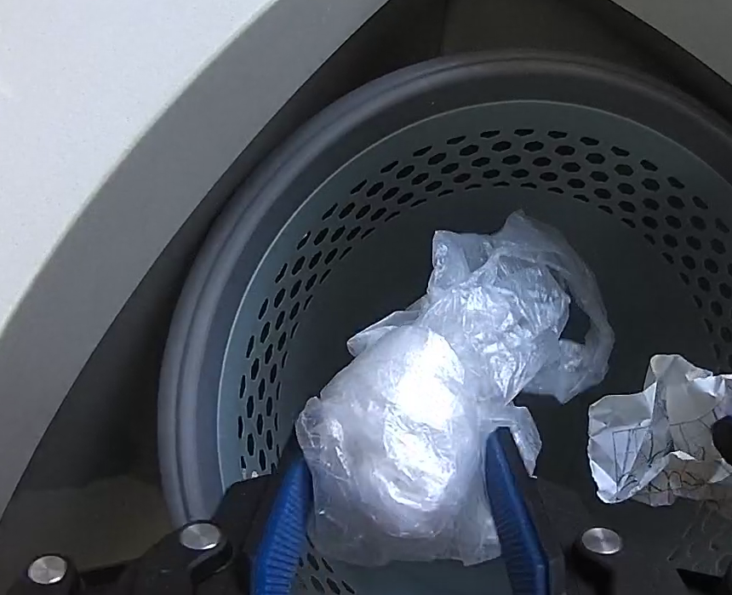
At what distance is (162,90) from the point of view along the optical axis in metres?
0.092

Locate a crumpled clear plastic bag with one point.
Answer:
(426, 420)

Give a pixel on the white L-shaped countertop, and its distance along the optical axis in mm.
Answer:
(145, 37), 96 mm

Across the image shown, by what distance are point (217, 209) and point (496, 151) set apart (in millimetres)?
122

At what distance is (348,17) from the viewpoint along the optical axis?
5.07 inches

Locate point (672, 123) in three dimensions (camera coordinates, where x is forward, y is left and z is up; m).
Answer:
(0.170, -0.118, 0.069)

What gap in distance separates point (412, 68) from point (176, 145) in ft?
0.315

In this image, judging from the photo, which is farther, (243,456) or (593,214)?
(593,214)

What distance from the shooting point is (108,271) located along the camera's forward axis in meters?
0.106

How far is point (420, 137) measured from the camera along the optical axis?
0.621ft

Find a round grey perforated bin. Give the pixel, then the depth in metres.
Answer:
(197,352), 0.149 metres

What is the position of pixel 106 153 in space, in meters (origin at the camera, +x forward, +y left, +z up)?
(0.089, 0.050, 0.028)

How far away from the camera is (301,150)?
0.159 meters

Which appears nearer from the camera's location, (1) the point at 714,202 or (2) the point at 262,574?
(2) the point at 262,574

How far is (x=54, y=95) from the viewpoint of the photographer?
9.3 centimetres

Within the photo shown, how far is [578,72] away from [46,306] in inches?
7.05

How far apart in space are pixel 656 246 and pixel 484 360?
0.173 meters

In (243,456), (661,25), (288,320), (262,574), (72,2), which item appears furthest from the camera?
(288,320)

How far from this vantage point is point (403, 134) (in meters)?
0.183

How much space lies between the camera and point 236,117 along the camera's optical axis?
0.116 meters
